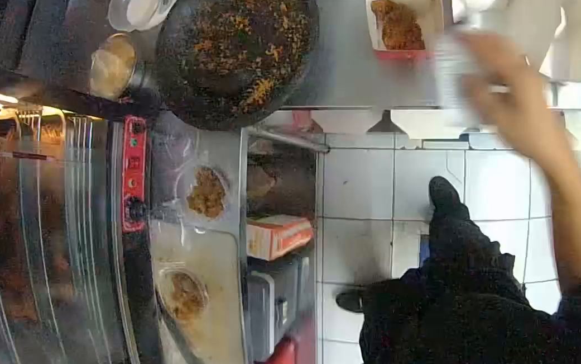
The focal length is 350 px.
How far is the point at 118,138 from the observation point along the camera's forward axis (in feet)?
2.005

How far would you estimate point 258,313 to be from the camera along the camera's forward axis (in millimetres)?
1035

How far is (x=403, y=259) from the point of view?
1381 millimetres

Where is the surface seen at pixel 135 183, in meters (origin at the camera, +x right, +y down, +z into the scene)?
(-0.321, 0.013, 0.659)

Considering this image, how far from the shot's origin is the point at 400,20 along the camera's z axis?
514 millimetres

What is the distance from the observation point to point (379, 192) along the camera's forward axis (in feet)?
4.551

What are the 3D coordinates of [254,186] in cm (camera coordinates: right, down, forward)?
(-14.1, 2.0, 135.5)

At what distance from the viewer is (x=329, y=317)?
1446mm

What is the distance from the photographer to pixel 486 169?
125.4 cm

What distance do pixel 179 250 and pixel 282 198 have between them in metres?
0.718

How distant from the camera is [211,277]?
26.55 inches

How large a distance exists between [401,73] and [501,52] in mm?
559

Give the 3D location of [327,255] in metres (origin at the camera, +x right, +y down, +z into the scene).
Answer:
(0.150, 0.320, 1.461)

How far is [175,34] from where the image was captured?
2.095 ft
